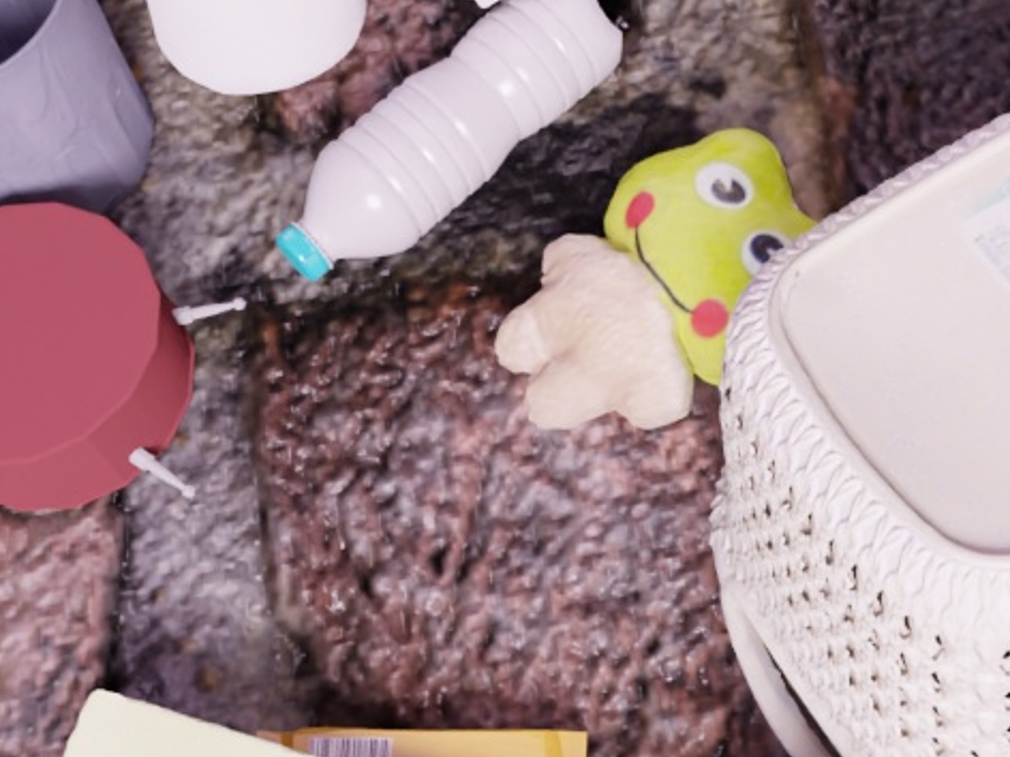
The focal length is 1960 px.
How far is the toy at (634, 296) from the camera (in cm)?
64.1
